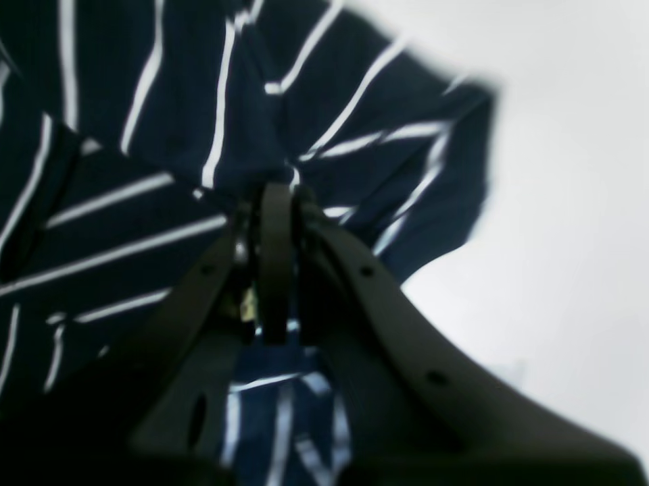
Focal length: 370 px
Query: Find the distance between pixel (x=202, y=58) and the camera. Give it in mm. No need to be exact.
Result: From the viewpoint of this photo, pixel (x=202, y=58) is 148 millimeters away.
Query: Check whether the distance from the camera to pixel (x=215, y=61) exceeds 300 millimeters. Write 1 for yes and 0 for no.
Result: 0
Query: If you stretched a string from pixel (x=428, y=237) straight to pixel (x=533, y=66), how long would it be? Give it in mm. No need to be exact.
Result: As the crow flies, pixel (x=428, y=237) to pixel (x=533, y=66) is 81 millimeters.
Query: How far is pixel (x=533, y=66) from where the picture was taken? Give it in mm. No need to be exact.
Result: The estimated depth of pixel (x=533, y=66) from the camera is 161 millimeters.
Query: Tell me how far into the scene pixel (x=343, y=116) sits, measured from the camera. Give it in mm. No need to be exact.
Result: From where the picture was taken, pixel (x=343, y=116) is about 154 millimeters away.
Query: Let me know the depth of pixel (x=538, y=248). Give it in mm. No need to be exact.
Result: Along the camera's viewing axis, pixel (x=538, y=248) is 176 millimeters out.
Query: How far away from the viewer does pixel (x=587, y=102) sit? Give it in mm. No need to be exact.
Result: Relative to the camera, pixel (x=587, y=102) sits at a depth of 164 millimeters.
